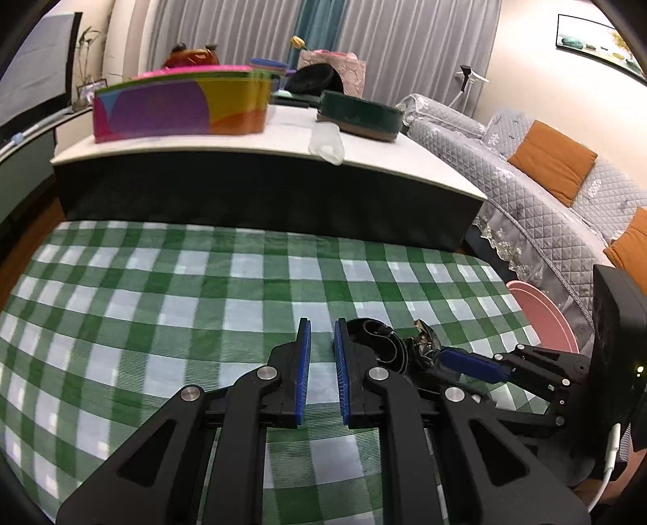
**Question:** Checking: how far is point (402, 353) from my camera right now in meters?
**Answer:** 0.168

**Question:** How far apart are point (368, 70) and point (472, 278) in real space, point to point in meters?
**Answer:** 2.004

**Question:** Is point (472, 278) farther from the camera than point (142, 195)? (Y/N)
**Answer:** Y

**Question:** how far is point (142, 195) from point (402, 353) in real life
I need it in meters.
**Answer:** 0.301

**Question:** Let me know the depth of point (511, 162). I need it in meters.
**Answer:** 1.101

